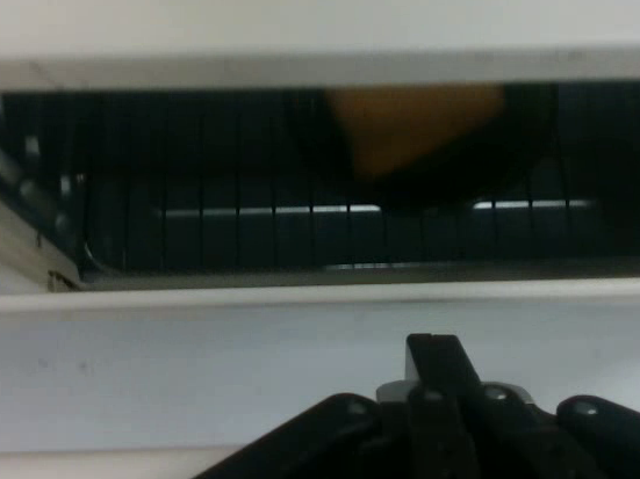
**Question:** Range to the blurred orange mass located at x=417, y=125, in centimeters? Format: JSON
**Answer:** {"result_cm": 41.3}

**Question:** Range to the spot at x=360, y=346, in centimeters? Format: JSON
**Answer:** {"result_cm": 46.6}

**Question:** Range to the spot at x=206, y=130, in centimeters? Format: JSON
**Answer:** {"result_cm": 46.3}

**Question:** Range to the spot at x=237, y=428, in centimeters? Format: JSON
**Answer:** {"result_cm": 44.9}

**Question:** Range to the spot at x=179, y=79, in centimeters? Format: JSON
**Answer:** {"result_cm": 18.9}

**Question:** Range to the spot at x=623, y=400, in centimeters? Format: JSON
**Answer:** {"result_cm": 45.5}

